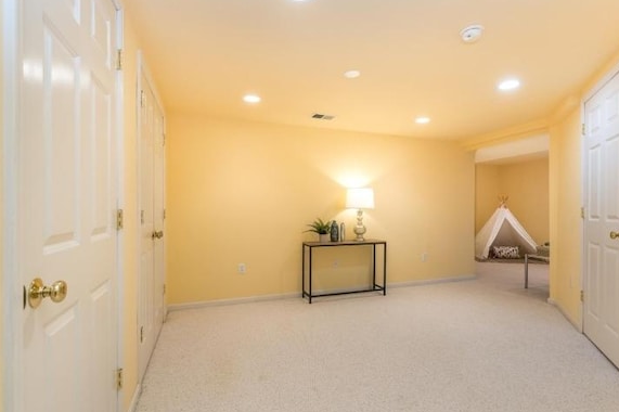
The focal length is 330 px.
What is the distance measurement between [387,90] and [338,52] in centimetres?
86

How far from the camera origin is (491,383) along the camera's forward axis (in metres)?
2.07

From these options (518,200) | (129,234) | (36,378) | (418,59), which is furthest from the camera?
(518,200)

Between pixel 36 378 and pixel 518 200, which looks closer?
pixel 36 378

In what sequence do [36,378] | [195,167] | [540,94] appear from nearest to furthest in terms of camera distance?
[36,378] < [540,94] < [195,167]

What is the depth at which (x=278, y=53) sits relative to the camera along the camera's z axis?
7.74 feet

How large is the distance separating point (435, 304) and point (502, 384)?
1832mm

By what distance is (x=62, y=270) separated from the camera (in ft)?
3.39

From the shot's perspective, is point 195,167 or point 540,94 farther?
point 195,167

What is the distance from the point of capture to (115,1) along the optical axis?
1635mm

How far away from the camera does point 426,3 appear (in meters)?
1.78

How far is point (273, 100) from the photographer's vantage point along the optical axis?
3.30 meters

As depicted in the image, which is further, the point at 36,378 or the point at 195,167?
the point at 195,167

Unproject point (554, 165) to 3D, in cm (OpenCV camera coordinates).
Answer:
(281, -46, 372)

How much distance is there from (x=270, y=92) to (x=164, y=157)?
126cm

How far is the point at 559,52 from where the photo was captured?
230cm

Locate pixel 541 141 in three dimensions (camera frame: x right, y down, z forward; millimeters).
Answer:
(3772, -1045, 5286)

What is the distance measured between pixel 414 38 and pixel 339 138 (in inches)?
93.7

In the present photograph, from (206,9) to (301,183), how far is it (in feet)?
8.48

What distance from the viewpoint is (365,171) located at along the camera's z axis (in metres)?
4.65

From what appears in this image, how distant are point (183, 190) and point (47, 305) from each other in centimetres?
296

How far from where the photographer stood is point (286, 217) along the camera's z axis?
13.8 ft

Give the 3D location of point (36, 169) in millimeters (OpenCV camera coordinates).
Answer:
(-712, -94, 890)
